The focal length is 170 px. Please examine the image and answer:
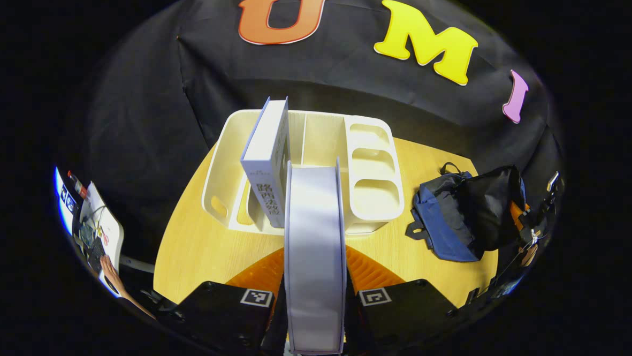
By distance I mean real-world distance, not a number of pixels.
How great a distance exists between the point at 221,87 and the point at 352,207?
652mm

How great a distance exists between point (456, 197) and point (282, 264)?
0.57m

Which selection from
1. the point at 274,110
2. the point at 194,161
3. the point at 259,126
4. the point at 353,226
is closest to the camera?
the point at 259,126

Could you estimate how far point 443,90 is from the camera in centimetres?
36.6

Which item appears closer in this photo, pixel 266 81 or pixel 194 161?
pixel 266 81

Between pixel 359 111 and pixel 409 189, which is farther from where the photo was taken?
pixel 359 111

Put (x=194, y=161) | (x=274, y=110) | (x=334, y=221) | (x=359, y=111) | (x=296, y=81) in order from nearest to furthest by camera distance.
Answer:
(x=334, y=221), (x=274, y=110), (x=296, y=81), (x=359, y=111), (x=194, y=161)

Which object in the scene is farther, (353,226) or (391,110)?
(391,110)

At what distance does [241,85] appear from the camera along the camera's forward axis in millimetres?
480

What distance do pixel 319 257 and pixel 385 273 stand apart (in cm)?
4.7

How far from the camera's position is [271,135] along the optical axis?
188 millimetres

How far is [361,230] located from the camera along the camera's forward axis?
329 millimetres

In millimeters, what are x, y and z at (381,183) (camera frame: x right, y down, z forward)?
(118, 12, 287)

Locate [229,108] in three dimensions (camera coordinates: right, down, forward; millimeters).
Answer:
(-350, -320, 573)

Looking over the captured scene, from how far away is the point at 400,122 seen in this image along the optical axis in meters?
0.53

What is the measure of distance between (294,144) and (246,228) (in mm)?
242

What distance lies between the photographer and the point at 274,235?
33.1 cm

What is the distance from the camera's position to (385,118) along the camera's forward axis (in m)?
0.53

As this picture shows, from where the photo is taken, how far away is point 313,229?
11.7 cm

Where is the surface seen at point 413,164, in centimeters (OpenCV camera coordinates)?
(34.7, -5.5, 52.6)

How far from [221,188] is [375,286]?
31.0 centimetres

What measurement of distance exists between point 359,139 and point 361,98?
269mm

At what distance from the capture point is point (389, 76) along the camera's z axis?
39.9 centimetres
